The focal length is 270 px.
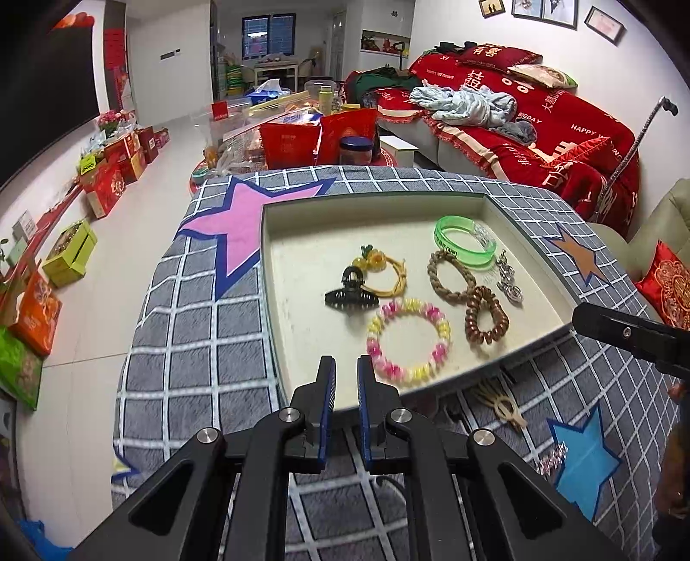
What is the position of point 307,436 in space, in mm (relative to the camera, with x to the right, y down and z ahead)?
(-12, 42, 71)

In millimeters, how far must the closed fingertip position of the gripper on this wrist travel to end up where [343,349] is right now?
63

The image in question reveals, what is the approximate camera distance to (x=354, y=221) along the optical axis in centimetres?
28.8

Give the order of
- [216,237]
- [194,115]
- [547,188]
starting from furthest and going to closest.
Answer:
[547,188] > [194,115] > [216,237]

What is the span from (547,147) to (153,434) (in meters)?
1.901

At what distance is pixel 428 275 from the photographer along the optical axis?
0.245m

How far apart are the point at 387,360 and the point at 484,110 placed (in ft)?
5.300

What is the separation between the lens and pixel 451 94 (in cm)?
120.7

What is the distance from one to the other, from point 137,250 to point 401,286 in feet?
4.667

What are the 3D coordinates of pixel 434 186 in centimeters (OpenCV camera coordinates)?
(13.7, -17.4, 38.4)

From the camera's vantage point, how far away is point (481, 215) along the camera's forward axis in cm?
32.8

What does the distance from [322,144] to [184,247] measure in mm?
491

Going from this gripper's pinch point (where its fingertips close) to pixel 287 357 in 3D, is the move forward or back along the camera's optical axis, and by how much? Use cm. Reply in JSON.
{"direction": "forward", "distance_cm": 5.6}

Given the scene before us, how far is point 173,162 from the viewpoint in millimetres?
1794

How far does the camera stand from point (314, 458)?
63 millimetres

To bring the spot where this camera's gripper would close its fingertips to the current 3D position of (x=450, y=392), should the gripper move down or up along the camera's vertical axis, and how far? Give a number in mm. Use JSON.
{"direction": "down", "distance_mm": 37}

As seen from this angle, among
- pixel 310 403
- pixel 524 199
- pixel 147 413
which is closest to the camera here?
pixel 310 403

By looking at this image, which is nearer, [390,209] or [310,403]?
[310,403]

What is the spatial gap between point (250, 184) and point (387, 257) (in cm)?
23.8

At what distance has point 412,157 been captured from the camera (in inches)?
61.62

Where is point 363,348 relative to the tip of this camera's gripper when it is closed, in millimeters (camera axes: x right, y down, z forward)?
(11, 5, 64)

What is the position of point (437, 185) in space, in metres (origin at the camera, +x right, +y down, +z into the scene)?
(0.144, -0.177, 0.387)

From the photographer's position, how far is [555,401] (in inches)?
6.62

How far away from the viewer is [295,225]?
0.270 metres

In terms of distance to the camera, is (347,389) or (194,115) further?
(194,115)

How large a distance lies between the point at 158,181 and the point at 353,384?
2.244m

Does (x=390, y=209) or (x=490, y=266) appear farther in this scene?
(x=390, y=209)
